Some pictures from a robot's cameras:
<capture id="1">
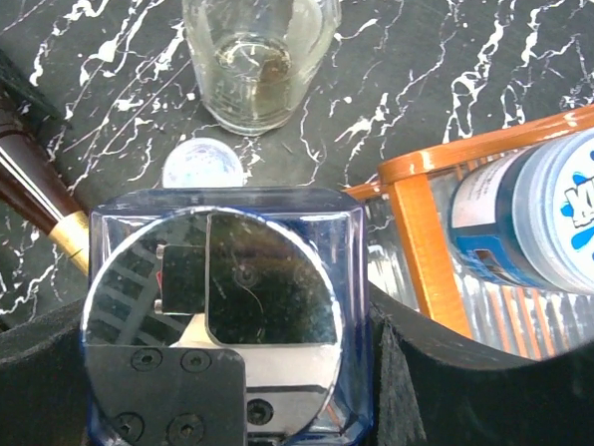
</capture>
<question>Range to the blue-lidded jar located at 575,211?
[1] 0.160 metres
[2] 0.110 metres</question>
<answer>1</answer>
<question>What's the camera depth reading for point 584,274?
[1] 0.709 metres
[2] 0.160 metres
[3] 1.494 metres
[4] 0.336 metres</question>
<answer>2</answer>
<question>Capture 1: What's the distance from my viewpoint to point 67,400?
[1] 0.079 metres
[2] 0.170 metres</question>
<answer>1</answer>
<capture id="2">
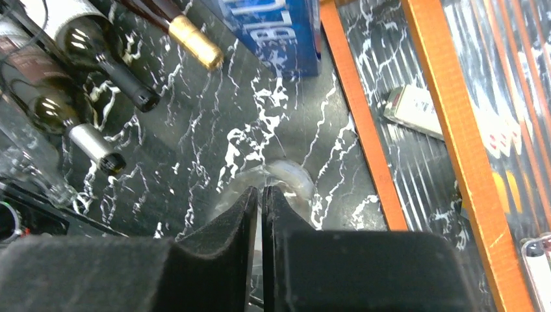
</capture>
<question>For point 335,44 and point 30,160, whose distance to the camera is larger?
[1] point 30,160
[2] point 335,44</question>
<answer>1</answer>
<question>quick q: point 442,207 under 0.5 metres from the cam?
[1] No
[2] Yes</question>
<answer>2</answer>
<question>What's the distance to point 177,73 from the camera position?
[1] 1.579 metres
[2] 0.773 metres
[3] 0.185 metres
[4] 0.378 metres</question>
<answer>4</answer>
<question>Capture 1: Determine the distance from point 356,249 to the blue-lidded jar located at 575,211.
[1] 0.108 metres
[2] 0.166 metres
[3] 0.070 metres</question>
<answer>1</answer>
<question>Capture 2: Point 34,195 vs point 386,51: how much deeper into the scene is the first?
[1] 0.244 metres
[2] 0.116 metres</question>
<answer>2</answer>
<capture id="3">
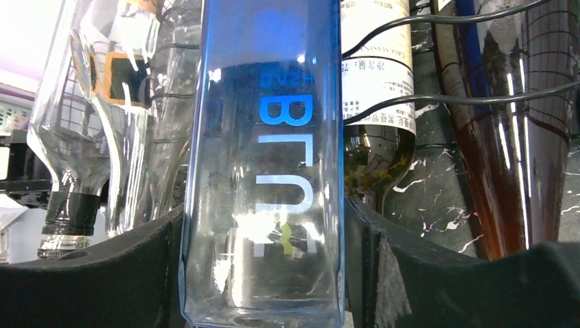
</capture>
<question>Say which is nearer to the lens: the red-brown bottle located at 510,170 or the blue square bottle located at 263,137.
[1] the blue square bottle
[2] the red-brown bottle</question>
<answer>1</answer>
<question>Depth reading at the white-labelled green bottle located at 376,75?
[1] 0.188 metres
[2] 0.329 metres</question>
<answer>1</answer>
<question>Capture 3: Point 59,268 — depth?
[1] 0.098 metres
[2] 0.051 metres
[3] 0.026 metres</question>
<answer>2</answer>
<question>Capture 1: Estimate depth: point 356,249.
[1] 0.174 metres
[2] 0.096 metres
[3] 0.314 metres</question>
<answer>2</answer>
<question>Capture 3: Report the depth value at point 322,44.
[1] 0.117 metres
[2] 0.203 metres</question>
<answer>1</answer>
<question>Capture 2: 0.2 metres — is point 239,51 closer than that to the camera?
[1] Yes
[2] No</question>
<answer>2</answer>
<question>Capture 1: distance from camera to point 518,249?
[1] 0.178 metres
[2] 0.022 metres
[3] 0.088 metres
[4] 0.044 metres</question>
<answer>1</answer>
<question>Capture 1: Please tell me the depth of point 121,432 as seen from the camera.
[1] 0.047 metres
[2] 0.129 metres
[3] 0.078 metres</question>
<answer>3</answer>
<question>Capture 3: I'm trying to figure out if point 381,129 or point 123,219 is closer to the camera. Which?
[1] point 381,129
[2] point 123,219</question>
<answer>2</answer>
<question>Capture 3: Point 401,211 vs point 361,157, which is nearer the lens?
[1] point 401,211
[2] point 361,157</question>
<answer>2</answer>
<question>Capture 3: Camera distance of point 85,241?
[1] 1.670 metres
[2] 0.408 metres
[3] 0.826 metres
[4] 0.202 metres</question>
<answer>4</answer>
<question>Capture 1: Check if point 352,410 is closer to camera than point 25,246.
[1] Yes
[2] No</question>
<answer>1</answer>
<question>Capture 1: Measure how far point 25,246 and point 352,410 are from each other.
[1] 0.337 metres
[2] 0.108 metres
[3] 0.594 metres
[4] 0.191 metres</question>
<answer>1</answer>
